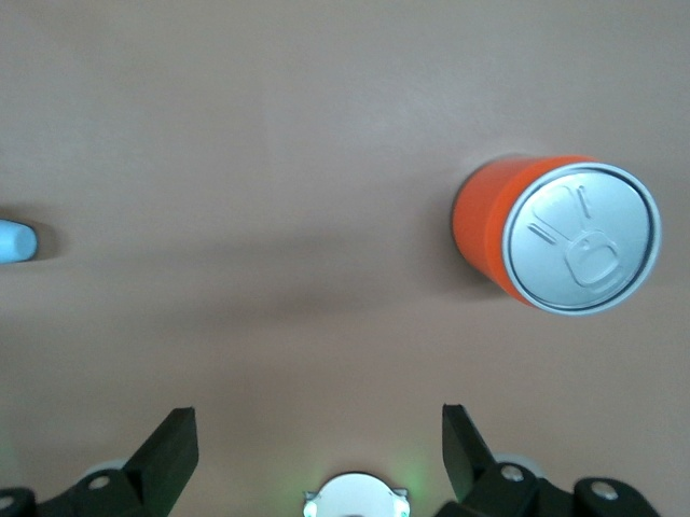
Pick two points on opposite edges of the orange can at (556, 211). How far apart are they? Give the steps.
Real span ~ 16.5 cm
Edges: (556, 156), (556, 312)
Apparent span = 312 - 156 = 156 px
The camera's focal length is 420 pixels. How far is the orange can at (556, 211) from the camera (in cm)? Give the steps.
Depth = focal length * real span / apparent span = 420 * 16.5 / 156 = 44.4 cm
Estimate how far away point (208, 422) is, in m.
0.714
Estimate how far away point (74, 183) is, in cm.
62.7
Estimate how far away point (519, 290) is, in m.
0.440
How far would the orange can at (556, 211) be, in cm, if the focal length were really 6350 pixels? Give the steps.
Depth = focal length * real span / apparent span = 6350 * 16.5 / 156 = 671.6 cm
